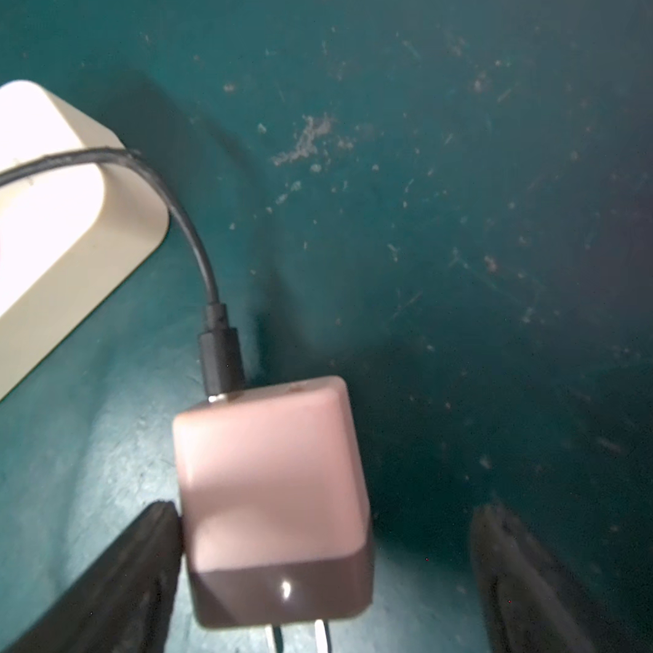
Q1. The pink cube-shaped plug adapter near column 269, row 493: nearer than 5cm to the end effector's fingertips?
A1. Yes

